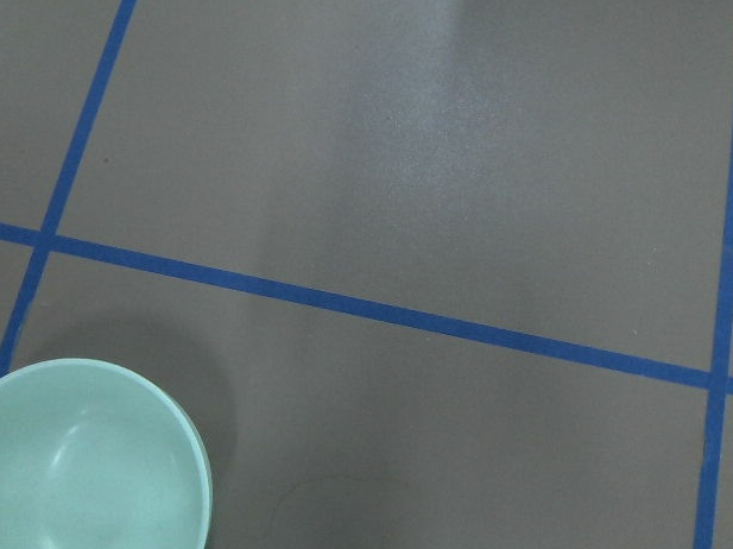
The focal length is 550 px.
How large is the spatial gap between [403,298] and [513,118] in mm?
134

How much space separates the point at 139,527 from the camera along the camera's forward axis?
0.957 ft

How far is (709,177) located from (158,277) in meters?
0.339

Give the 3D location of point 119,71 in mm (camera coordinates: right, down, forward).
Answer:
(-158, -130, 348)

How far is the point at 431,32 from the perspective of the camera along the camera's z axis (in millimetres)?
353

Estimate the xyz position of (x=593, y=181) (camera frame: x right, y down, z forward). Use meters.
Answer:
(0.138, -0.057, 0.335)

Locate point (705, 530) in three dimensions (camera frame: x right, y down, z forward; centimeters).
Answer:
(18.6, 14.0, 30.1)

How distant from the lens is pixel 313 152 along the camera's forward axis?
0.338m

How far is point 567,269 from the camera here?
0.325 meters

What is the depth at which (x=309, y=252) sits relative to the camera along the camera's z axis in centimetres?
32.7

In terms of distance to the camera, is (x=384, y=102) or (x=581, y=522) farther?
(x=384, y=102)

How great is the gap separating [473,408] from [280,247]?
14.6cm

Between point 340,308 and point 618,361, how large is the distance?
0.163 metres

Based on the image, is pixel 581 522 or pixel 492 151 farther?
pixel 492 151

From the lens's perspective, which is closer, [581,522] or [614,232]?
[581,522]

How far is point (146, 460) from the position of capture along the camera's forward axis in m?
0.297

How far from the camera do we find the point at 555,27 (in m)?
0.354

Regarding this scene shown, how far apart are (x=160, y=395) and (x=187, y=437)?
24mm

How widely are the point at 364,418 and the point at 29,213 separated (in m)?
0.237

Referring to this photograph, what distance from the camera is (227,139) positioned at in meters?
0.339

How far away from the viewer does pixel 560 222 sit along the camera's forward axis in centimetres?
33.0
